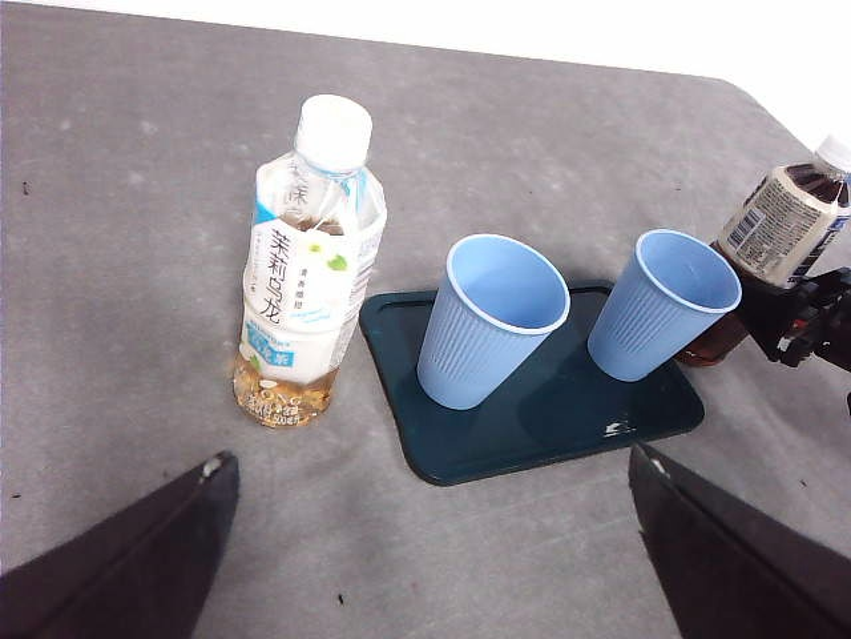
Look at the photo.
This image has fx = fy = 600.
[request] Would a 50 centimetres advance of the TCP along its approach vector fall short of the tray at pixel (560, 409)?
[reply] No.
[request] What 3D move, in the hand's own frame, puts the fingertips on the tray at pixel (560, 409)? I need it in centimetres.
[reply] Right by 9.4 centimetres, then down by 15.4 centimetres, then forward by 30.2 centimetres.
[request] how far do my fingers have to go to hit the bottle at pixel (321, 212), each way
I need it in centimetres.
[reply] Left by 5.1 centimetres, then up by 2.2 centimetres, then forward by 16.1 centimetres.
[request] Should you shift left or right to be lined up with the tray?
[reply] Right.
